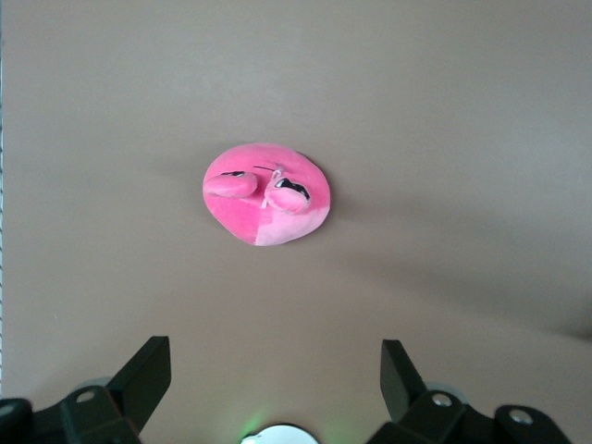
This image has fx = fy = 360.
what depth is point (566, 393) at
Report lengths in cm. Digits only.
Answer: 60
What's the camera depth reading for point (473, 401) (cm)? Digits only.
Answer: 62
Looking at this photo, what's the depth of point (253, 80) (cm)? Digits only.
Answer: 56
